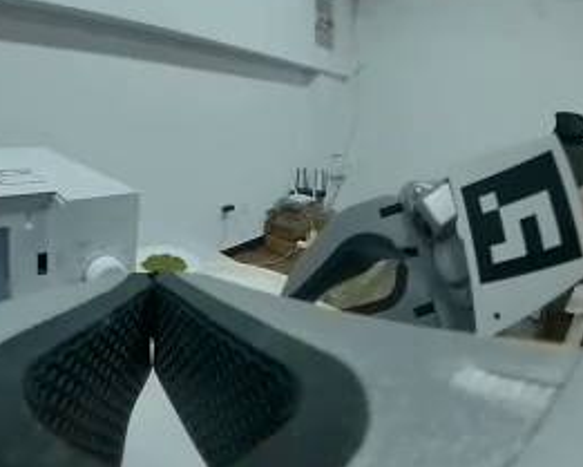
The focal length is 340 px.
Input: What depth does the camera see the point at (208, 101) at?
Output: 1.87m.
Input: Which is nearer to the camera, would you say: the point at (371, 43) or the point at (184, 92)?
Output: The point at (184, 92).
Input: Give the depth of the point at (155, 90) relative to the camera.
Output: 1.52m.
